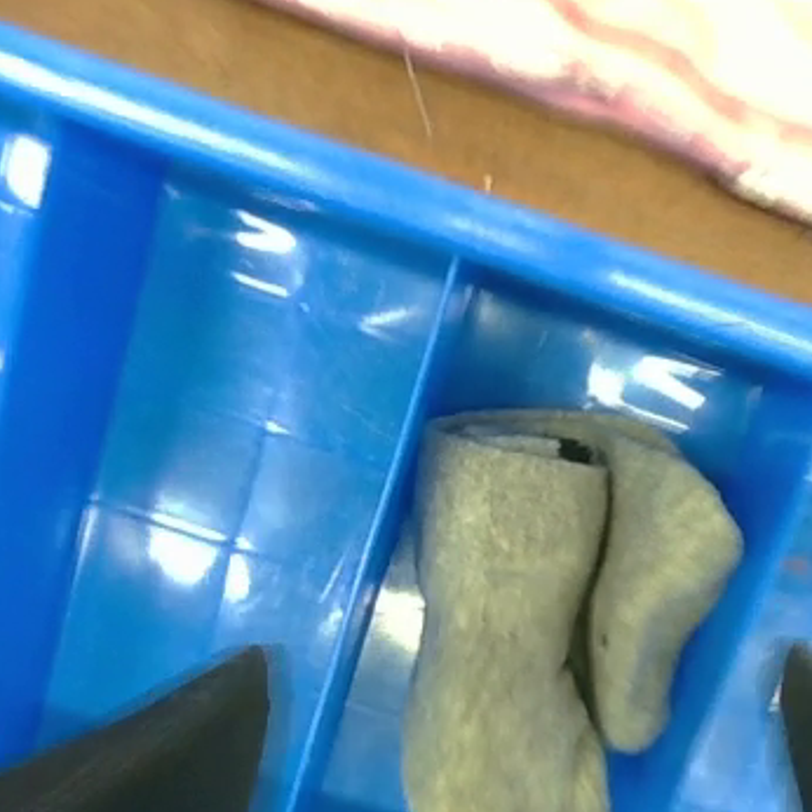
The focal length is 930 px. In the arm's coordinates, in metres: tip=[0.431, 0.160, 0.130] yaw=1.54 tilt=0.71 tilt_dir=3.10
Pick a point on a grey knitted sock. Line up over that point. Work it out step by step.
Grey knitted sock: pixel (503, 761)
Where the gripper would land: (521, 577)
Offset right in the picture: about -0.004 m
Offset up in the picture: about -0.041 m
Picture right, in the arm's axes = (cos(yaw), sin(yaw)) = (cos(1.54), sin(1.54)) = (0.031, 1.000)
Picture up, in the arm's axes = (-sin(yaw), cos(yaw)) = (-1.000, 0.031)
Move = offset right * picture right + offset up * picture up = -0.004 * (0.031, 1.000) + (-0.041) * (-1.000, 0.031) = (0.041, -0.005) m
Target = tip + move = (0.431, 0.160) + (0.041, -0.005) = (0.472, 0.155) m
Length of the move = sqrt(0.041^2 + (-0.005)^2) = 0.041 m
Lined up before moving (within 0.02 m)? 0.041 >= 0.02, so no
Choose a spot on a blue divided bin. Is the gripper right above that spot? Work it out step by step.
Blue divided bin: pixel (118, 341)
Where the gripper would land: (521, 577)
Offset right in the picture: about -0.103 m
Offset up in the picture: about 0.054 m
Picture right, in the arm's axes = (cos(yaw), sin(yaw)) = (cos(1.54), sin(1.54)) = (0.031, 1.000)
Picture up, in the arm's axes = (-sin(yaw), cos(yaw)) = (-1.000, 0.031)
Move = offset right * picture right + offset up * picture up = -0.103 * (0.031, 1.000) + 0.054 * (-1.000, 0.031) = (-0.057, -0.101) m
Target = tip + move = (0.431, 0.160) + (-0.057, -0.101) = (0.374, 0.059) m
Length of the move = sqrt((-0.057)^2 + (-0.101)^2) = 0.116 m
Lined up (within 0.02 m)? 0.116 >= 0.02, so no
